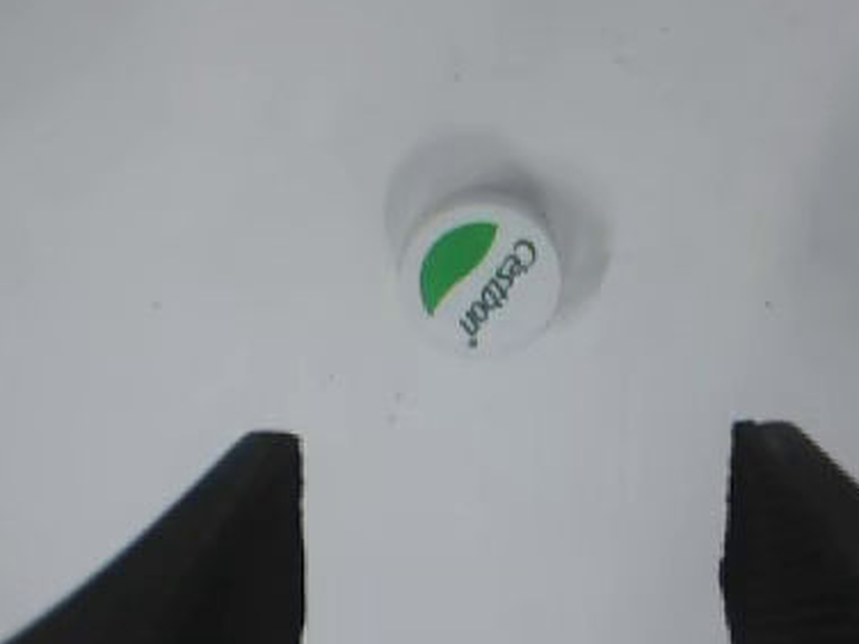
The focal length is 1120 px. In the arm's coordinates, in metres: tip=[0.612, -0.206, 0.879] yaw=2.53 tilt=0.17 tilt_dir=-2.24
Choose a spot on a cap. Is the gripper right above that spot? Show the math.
Cap: at (478, 282)
Spot straight below the gripper: (508, 301)
Offset right in the image ≈ -0.005 m
Offset up in the image ≈ 0.004 m
Image right, in the arm's axes = (cos(yaw), sin(yaw)) = (cos(2.53), sin(2.53)) = (-0.819, 0.574)
Image up, in the arm's axes = (-sin(yaw), cos(yaw)) = (-0.574, -0.819)
Move = offset right · image right + offset up · image up = -0.005 · (-0.819, 0.574) + 0.004 · (-0.574, -0.819) = (0.002, -0.006) m
Goal = tip + move = (0.612, -0.206) + (0.002, -0.006) = (0.614, -0.212) m
Length of the move = √(0.002² + (-0.006)²) = 0.006 m
Lined up (within 0.02 m)? 0.006 < 0.02, so yes
